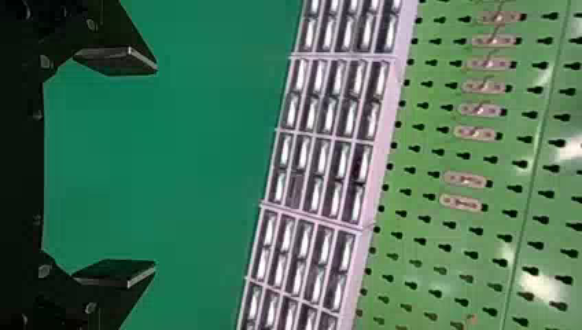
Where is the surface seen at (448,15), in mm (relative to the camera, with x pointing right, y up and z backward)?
(351, 342, -661)

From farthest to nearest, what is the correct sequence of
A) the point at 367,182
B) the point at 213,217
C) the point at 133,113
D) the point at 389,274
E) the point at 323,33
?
the point at 389,274, the point at 323,33, the point at 367,182, the point at 213,217, the point at 133,113

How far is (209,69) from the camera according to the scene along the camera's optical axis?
445mm

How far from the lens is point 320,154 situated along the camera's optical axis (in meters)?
0.604

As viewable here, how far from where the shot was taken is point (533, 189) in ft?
1.867

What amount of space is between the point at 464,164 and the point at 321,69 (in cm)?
36.2

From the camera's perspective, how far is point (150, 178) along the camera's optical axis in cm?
38.6

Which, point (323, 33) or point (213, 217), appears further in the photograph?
point (323, 33)

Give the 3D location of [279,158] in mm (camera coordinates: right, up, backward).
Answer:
(-28, 19, -641)

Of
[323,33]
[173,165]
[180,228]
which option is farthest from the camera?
[323,33]

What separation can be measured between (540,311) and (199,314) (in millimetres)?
632

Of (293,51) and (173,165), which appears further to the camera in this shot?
(293,51)

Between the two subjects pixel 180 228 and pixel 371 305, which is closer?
pixel 180 228

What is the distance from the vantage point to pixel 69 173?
29.8 cm

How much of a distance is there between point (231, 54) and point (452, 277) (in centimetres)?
61.4

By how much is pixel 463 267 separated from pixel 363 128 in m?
0.358

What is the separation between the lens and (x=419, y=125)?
26.77 inches

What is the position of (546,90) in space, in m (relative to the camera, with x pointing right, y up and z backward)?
(0.498, 0.152, -0.573)

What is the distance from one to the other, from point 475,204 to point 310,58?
0.457 meters

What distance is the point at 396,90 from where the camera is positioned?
63.5cm

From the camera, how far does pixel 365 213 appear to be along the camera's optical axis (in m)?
0.567

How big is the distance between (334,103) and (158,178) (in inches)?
14.19

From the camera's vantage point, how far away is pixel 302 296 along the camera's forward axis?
0.577 meters
